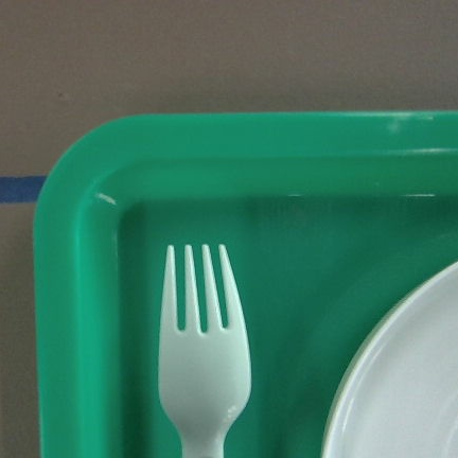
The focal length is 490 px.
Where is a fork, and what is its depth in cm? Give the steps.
Location: (205, 365)
Opposite edges: (158, 376), (250, 376)
Size in pixels = 250 - 158 = 92 px
Real size ≈ 2.6 cm
Distance from the camera = focal length · real size / size in pixels = 490 · 2.6 / 92 = 13.8 cm
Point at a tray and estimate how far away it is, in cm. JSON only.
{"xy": [336, 211], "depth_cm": 18.6}
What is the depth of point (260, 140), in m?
0.151
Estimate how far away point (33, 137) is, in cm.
18.3
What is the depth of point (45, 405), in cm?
15.3
